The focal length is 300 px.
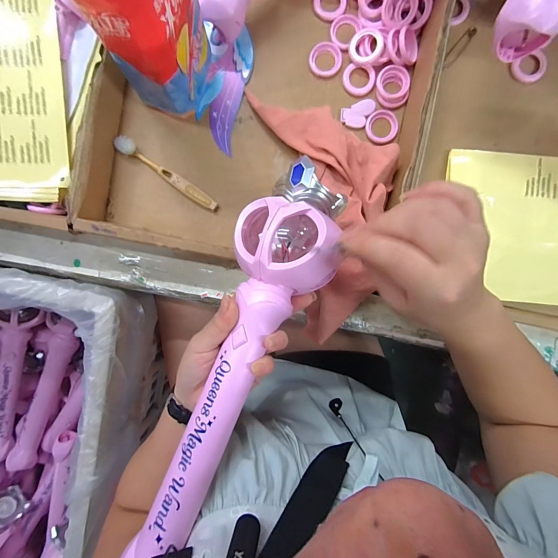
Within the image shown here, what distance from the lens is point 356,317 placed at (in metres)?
0.38

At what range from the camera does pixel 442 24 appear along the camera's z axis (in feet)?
1.05

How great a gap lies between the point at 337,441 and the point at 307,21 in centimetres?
49.0

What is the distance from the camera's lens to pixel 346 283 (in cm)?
30.7

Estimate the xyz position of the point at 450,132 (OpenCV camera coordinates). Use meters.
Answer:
(0.200, -0.170, 0.369)

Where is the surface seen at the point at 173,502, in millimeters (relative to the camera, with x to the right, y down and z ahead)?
(-83, 174, 216)

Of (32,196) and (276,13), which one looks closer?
(32,196)

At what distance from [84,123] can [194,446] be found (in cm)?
33.6

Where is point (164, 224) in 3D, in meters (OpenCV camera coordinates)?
(-0.143, -0.065, 0.360)

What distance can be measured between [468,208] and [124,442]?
1.695 feet

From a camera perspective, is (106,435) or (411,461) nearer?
(411,461)

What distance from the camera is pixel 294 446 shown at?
0.28 meters

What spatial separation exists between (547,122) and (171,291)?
0.49 m

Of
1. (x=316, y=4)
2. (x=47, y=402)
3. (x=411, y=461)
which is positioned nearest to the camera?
(x=411, y=461)

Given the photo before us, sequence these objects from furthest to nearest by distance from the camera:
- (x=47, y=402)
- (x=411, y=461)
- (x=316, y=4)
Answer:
(x=47, y=402) > (x=316, y=4) > (x=411, y=461)

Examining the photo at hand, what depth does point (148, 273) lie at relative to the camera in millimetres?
364

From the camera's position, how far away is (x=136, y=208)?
0.36 m

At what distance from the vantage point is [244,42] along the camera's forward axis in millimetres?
356

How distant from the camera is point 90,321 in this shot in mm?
334

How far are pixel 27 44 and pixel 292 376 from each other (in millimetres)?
498

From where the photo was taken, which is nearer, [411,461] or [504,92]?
[411,461]

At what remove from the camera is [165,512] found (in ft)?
0.70

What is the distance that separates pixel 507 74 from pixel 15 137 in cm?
55.3
